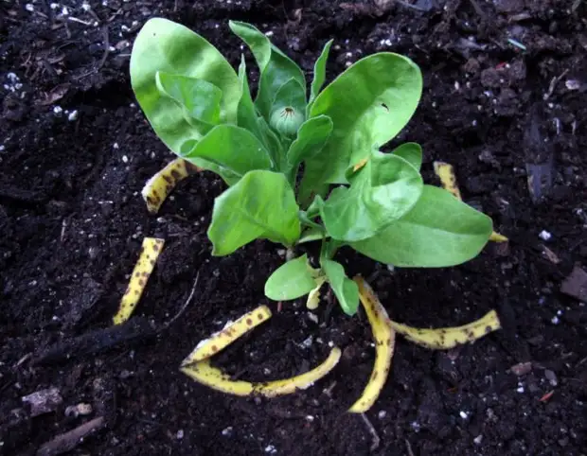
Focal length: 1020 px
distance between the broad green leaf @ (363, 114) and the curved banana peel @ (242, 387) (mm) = 166
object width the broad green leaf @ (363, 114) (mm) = 44
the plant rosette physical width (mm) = 209
